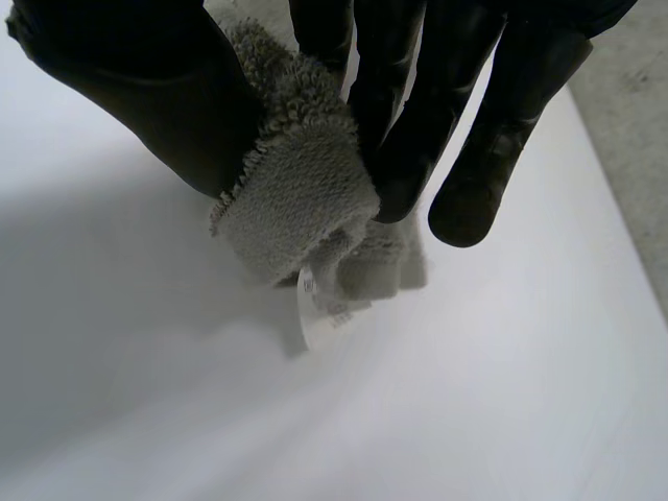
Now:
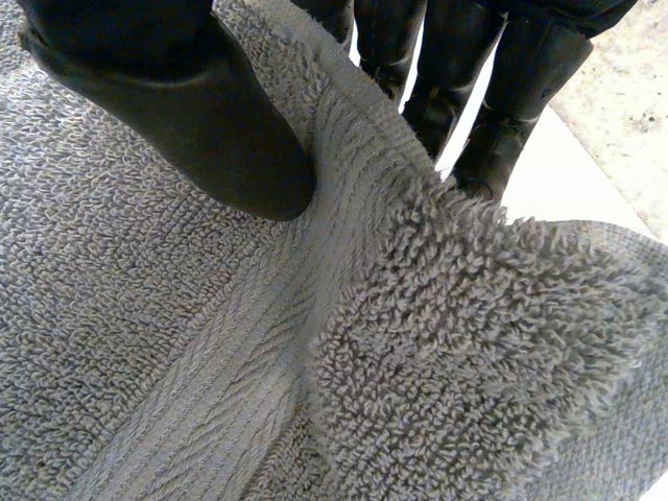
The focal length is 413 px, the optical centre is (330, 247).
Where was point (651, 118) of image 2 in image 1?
[645, 78]
